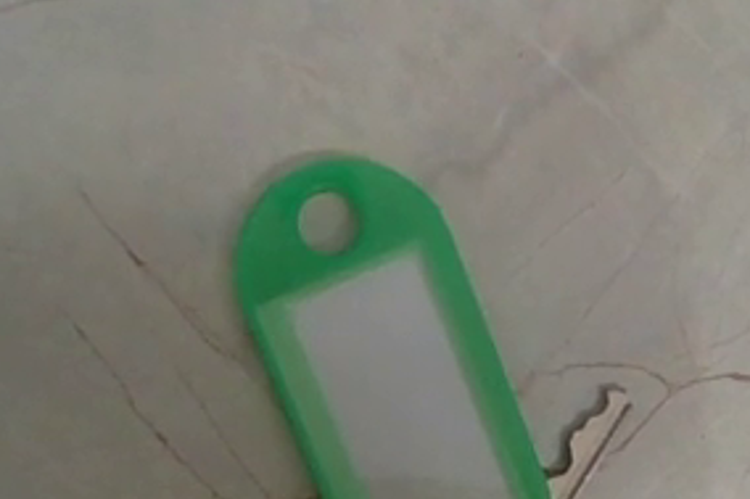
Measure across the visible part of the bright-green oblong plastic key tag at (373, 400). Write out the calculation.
True size ≈ 2.2 cm
Edges: (295, 432), (498, 351)
Size in pixels = √((498 - 295)² + (432 - 351)²) = 219 px
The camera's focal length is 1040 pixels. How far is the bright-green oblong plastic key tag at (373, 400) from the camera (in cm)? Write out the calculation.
Depth = focal length · true size / size in pixels = 1040 · 2.2 / 219 = 10.4 cm
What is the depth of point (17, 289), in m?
0.092
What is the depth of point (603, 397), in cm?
11.4
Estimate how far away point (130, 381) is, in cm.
9.6
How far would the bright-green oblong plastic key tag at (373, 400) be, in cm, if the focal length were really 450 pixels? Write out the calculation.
Depth = focal length · true size / size in pixels = 450 · 2.2 / 219 = 4.5 cm
